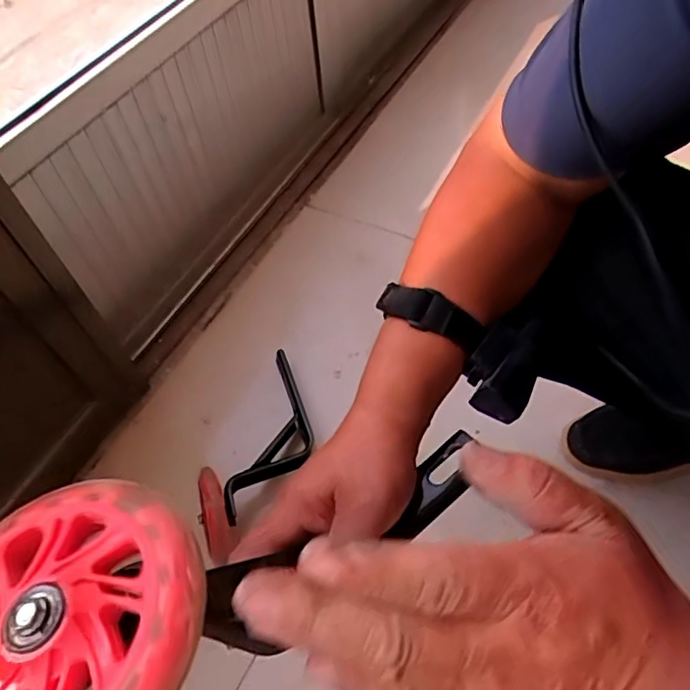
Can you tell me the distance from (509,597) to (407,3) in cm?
120.2

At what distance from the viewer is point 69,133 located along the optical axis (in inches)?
24.41

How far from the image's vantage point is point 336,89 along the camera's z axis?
1035 mm

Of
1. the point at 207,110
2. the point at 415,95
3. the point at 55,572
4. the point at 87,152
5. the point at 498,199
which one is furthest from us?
the point at 415,95

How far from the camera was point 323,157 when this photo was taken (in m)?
1.026

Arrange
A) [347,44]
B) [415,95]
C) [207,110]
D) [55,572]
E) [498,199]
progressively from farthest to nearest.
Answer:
[415,95] → [347,44] → [207,110] → [498,199] → [55,572]

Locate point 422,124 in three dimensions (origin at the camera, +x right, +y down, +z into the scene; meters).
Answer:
(0.155, -0.438, 1.112)

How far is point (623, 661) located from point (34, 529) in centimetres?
22.4

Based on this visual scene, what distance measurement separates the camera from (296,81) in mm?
1001

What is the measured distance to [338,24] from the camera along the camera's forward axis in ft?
3.098

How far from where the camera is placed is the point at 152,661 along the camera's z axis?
0.594ft

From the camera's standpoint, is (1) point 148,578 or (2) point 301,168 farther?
(2) point 301,168

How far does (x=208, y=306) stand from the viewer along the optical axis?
0.886 metres

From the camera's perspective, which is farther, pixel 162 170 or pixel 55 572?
pixel 162 170

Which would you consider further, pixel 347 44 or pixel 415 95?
pixel 415 95

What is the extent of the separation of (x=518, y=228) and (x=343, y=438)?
176 mm

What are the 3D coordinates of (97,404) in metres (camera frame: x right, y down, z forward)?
(-0.334, 0.080, 0.754)

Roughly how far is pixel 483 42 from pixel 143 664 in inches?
50.16

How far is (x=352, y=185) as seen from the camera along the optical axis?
3.381 feet

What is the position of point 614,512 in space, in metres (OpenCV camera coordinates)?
(0.102, 0.064, 0.212)

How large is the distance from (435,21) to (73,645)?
1.326 metres

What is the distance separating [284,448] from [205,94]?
538 millimetres

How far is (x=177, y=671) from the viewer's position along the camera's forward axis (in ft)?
0.596
